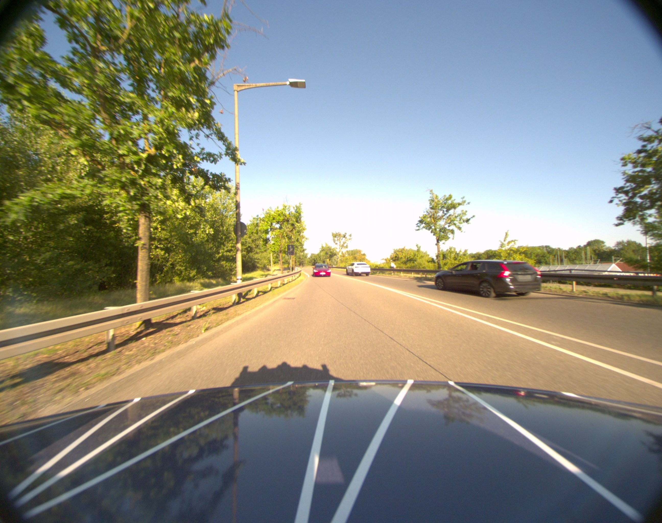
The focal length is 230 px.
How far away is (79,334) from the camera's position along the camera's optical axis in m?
3.02

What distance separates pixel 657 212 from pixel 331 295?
43.5ft

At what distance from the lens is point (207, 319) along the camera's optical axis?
20.8 feet

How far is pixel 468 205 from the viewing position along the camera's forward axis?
55.9 feet

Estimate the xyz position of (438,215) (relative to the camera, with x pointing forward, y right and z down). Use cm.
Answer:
(1838, 839, -387)

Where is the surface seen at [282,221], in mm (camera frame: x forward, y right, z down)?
(16055, -3471, -2953)

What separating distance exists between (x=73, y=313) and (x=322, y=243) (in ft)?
232

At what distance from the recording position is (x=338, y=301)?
979 cm

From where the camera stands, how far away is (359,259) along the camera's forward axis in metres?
58.9

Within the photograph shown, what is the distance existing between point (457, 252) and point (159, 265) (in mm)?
29313

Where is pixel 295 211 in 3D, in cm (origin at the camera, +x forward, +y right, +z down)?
(1581, -248, -358)

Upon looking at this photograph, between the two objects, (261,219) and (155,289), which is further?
(261,219)

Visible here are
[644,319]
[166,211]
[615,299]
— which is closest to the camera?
[166,211]

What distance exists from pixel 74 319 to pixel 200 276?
876 cm

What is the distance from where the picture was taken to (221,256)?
56.3 feet

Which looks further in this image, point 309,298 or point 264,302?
point 309,298

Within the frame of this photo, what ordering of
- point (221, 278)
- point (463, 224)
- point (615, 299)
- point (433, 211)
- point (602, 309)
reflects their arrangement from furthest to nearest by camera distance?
point (433, 211) → point (221, 278) → point (463, 224) → point (615, 299) → point (602, 309)

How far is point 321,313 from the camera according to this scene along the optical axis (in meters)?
7.80

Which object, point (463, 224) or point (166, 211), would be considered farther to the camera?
point (463, 224)

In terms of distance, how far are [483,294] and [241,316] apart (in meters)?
8.86

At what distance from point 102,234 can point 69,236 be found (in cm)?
393

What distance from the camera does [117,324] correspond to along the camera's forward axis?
3.48 metres

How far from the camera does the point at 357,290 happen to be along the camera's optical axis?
43.5ft
